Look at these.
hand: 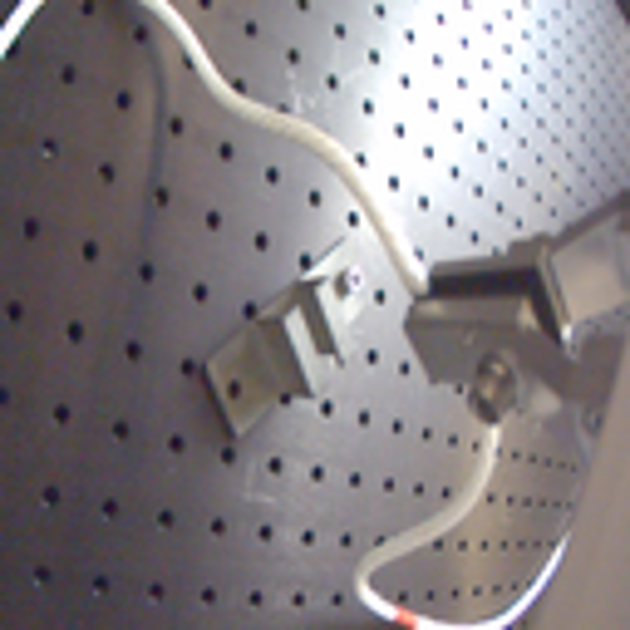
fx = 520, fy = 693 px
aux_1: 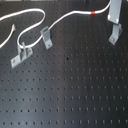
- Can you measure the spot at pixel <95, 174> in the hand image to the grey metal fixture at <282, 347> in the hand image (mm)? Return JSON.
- {"estimate_mm": 92}
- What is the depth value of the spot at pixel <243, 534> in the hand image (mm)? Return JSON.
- {"estimate_mm": 222}
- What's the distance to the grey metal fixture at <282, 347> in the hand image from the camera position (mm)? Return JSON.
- {"estimate_mm": 213}
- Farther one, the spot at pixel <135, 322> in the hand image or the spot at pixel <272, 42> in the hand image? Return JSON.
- {"estimate": "spot at pixel <272, 42> in the hand image"}
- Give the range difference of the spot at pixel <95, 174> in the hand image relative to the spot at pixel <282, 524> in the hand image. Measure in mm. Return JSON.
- {"estimate_mm": -48}
